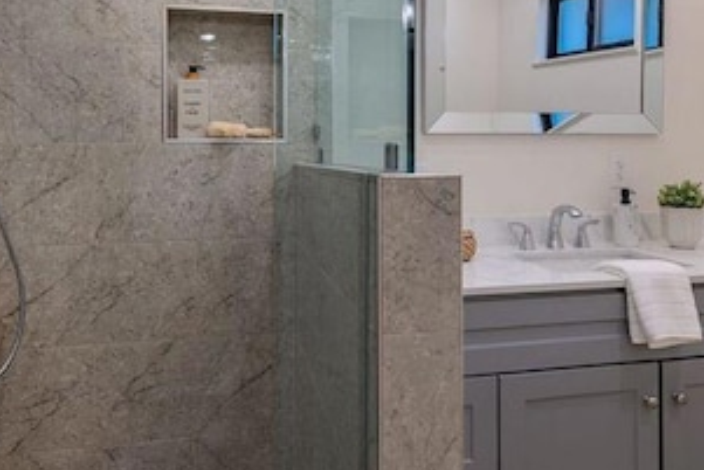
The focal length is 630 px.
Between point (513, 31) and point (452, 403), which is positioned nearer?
point (452, 403)

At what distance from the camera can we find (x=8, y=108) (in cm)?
183

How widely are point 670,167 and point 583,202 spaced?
0.38 meters

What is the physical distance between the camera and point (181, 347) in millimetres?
2055

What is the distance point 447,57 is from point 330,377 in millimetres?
1287

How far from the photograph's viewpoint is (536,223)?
2300mm

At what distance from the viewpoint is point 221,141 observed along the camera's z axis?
6.57ft

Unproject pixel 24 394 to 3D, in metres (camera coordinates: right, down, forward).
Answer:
(-0.99, 0.47, 1.96)

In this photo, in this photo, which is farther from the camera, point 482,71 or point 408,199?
point 482,71

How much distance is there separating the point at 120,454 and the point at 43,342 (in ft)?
1.39

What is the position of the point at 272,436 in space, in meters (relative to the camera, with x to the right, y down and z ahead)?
(-0.26, 0.64, 2.16)

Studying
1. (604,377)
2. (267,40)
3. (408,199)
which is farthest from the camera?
(267,40)

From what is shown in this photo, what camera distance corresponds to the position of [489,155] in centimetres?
225

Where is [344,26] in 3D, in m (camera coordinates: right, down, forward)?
(-0.02, -0.46, 1.34)

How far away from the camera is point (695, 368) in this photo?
1.79m

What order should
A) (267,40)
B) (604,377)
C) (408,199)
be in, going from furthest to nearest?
(267,40), (604,377), (408,199)

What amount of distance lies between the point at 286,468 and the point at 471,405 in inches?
24.8

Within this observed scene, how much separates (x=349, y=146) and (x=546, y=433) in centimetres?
94

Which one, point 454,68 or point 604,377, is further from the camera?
point 454,68

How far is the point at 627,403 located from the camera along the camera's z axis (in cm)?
175

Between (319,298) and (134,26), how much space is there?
1081 millimetres

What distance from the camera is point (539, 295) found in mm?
1665

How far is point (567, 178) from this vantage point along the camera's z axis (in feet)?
7.62
